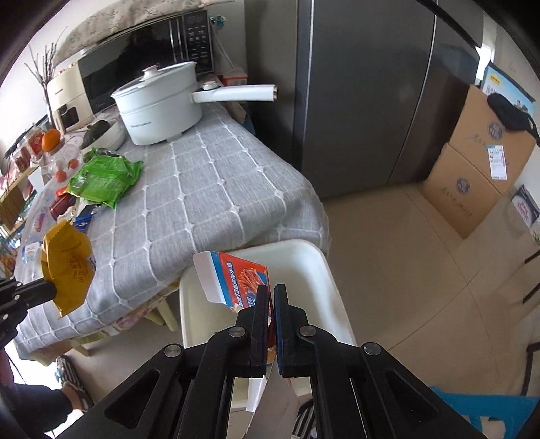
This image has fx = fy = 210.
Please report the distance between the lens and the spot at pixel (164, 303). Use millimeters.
402 mm
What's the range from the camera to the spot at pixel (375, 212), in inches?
28.0 in
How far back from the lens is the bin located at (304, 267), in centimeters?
34.7 cm
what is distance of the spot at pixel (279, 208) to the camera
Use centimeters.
30.2 cm
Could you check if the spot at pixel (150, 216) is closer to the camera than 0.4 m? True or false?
true
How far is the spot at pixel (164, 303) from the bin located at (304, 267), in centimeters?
31.4 cm
